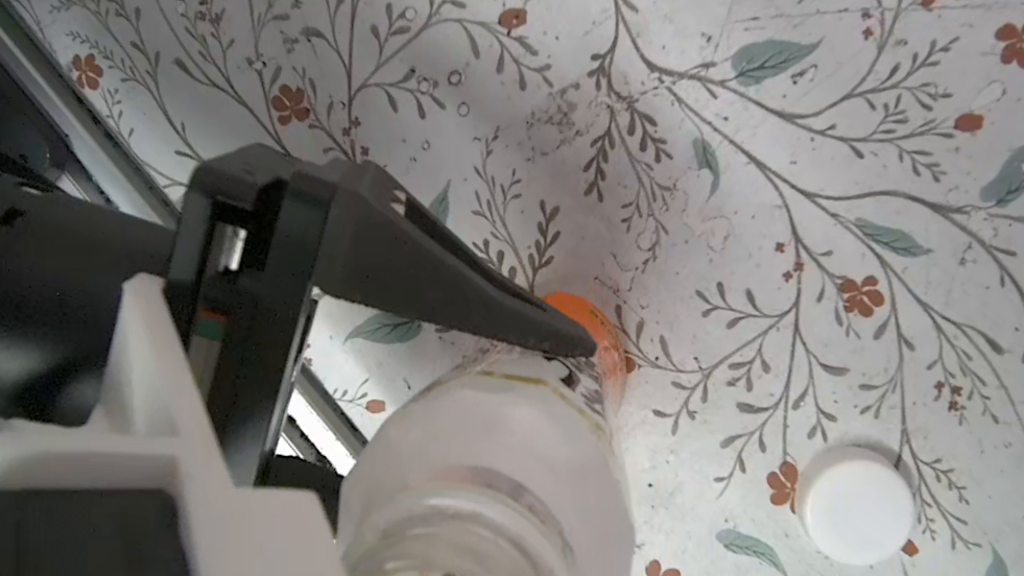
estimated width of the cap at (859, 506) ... 3.9 cm
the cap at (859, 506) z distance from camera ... 25.9 cm
